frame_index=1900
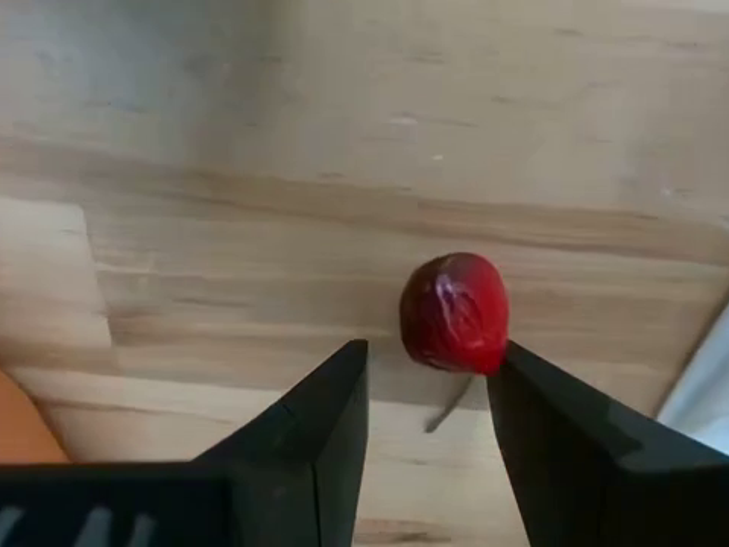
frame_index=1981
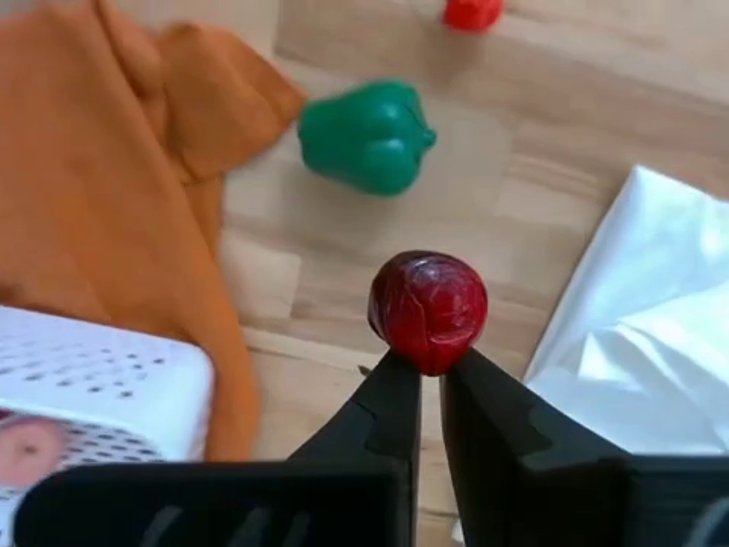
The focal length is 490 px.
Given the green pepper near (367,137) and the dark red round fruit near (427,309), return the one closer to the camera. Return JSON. {"value": "dark red round fruit"}
